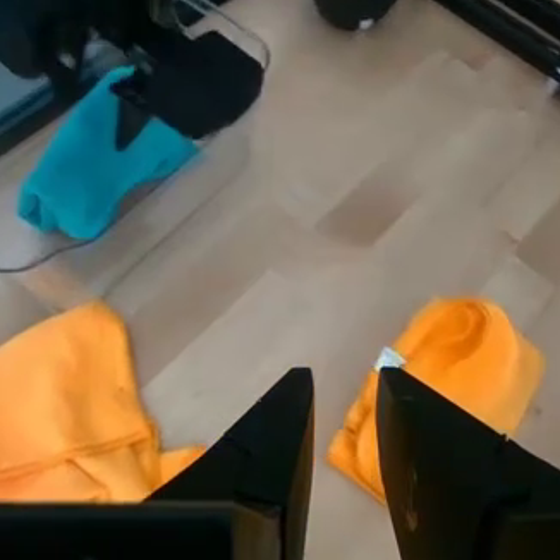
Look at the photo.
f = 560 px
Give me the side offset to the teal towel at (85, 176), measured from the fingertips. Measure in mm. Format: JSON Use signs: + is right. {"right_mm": -166}
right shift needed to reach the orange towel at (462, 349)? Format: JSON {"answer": true}
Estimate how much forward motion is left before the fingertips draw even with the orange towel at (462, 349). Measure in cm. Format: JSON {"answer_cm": 27.1}
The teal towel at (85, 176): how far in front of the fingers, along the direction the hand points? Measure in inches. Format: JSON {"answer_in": 12.7}
